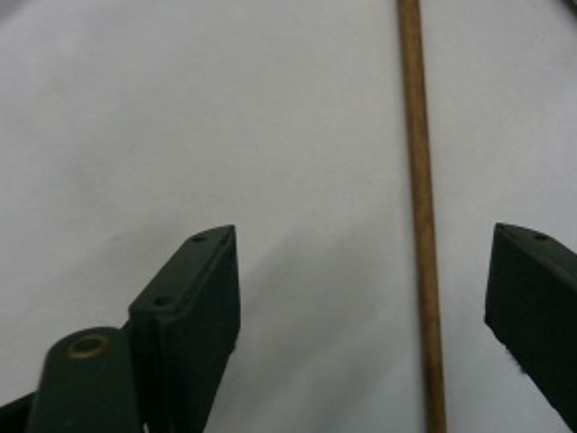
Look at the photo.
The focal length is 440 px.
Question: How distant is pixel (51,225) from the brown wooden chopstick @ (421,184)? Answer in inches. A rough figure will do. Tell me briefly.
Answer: As the crow flies, the brown wooden chopstick @ (421,184) to pixel (51,225) is 4 in.

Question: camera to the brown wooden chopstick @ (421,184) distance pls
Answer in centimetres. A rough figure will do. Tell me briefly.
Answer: The brown wooden chopstick @ (421,184) has a depth from the camera of 14 cm.

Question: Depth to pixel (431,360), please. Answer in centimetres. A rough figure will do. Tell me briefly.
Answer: Pixel (431,360) sits 13 cm from the camera.

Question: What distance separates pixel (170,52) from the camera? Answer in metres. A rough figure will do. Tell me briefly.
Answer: Pixel (170,52) lies at roughly 0.14 m from the camera.

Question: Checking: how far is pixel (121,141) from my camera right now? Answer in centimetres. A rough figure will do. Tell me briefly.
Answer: Pixel (121,141) lies at roughly 14 cm from the camera.

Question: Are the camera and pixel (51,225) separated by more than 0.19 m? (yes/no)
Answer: no

